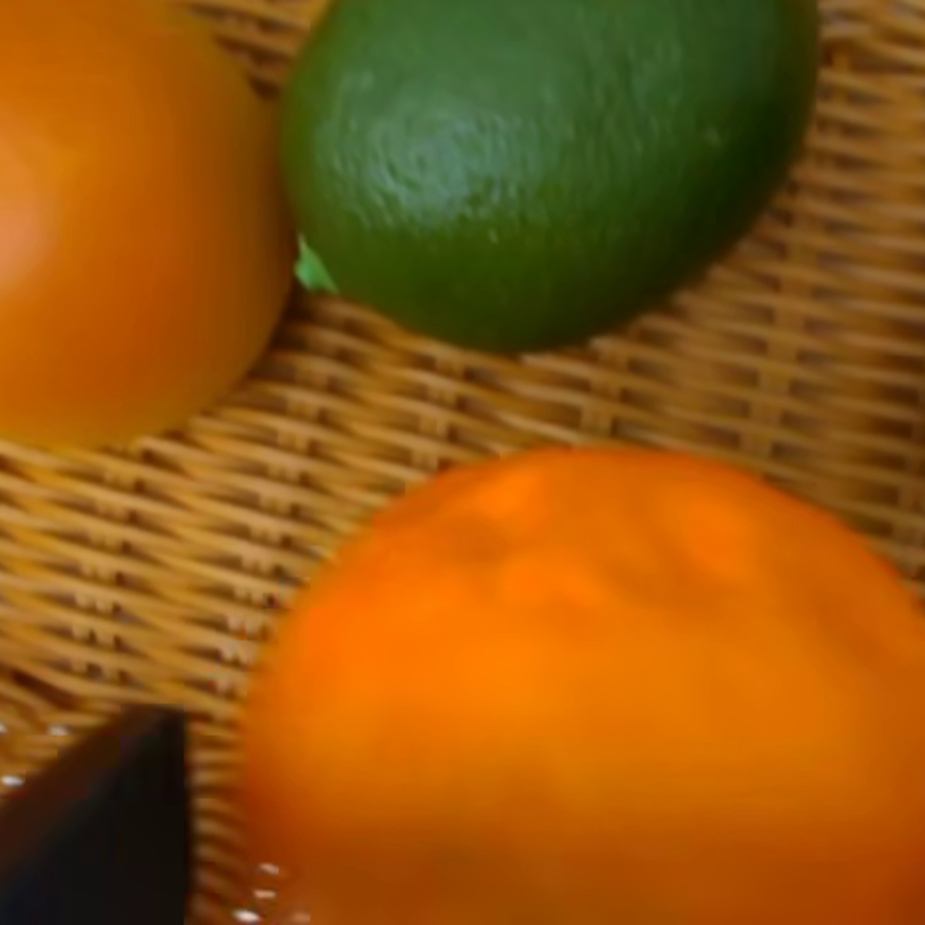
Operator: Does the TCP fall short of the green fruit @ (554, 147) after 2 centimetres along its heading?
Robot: Yes
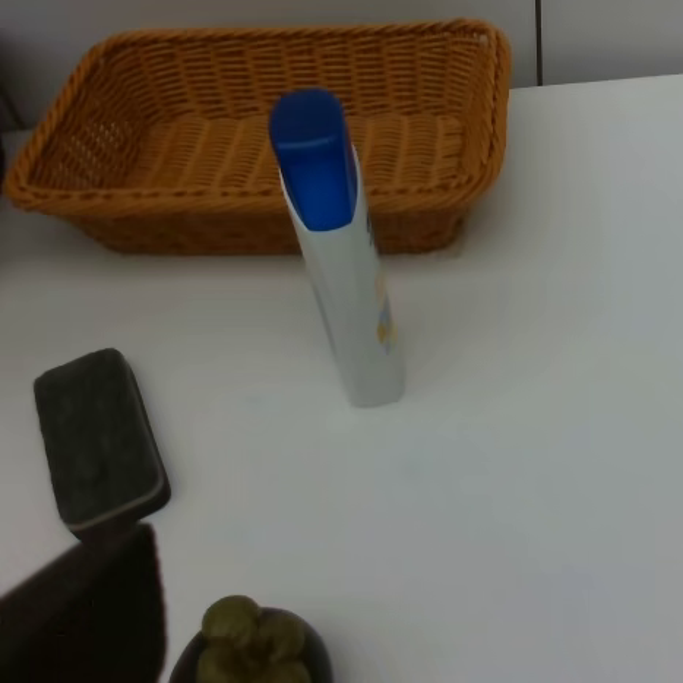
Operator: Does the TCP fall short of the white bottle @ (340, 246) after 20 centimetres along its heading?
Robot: Yes
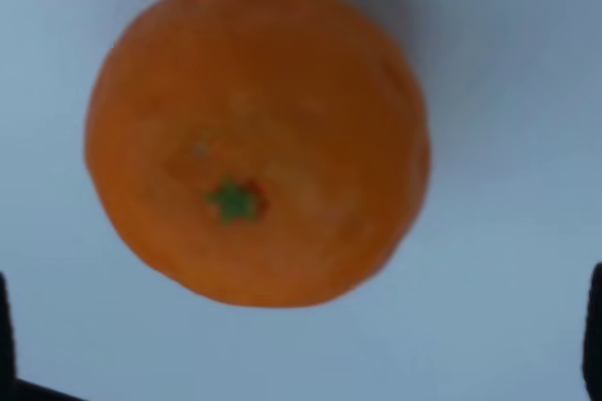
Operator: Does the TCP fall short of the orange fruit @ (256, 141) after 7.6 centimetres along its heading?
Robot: No
